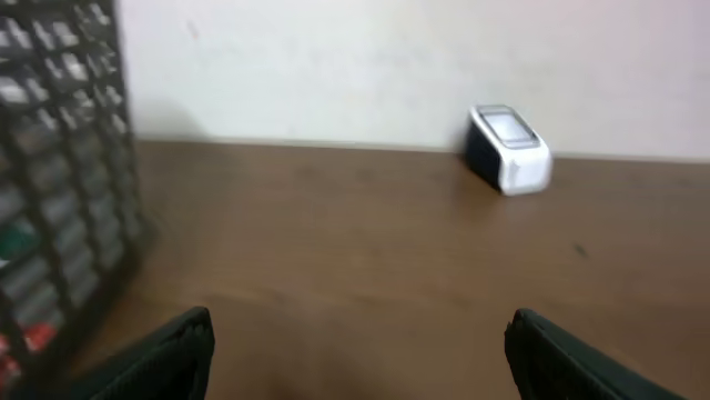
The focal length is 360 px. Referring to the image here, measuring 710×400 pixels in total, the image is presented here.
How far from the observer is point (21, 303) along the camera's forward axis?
8.33 inches

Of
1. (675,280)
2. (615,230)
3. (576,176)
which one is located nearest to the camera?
(675,280)

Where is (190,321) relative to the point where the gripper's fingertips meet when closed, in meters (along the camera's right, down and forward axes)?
(-0.040, -0.004, -0.008)

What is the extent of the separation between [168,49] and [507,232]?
1.771 feet

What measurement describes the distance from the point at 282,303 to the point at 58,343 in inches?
6.23

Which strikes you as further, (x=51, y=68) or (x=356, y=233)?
(x=356, y=233)

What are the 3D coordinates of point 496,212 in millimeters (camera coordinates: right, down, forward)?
(182, 16, 473)

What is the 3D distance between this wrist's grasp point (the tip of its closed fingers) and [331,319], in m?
0.223

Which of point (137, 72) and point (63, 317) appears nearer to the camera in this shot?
point (63, 317)

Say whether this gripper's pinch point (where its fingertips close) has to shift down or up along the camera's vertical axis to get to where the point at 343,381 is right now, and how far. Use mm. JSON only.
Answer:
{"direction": "down", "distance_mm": 98}

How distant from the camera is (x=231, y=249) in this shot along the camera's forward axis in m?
0.373

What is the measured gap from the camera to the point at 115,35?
269 millimetres

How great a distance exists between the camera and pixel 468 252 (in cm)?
39.8

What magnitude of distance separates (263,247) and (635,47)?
63.9cm

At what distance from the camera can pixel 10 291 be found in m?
0.201

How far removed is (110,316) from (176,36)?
1.343 ft

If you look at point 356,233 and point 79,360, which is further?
point 356,233

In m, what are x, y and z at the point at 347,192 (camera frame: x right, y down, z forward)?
(-0.013, -0.010, 0.486)

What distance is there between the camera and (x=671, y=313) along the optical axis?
34.1cm

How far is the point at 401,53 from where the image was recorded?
54.8cm

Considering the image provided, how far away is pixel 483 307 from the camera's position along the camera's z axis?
330 mm

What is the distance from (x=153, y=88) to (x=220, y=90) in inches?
4.04

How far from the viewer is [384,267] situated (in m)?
0.368

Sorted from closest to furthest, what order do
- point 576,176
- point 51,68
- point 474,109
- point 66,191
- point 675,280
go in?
point 51,68 → point 66,191 → point 675,280 → point 474,109 → point 576,176

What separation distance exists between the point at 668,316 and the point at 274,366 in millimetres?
365

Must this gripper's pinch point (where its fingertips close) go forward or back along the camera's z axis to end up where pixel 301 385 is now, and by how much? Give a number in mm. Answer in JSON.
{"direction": "forward", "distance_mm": 160}

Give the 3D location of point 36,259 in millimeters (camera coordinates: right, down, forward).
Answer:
(-196, 36, 218)
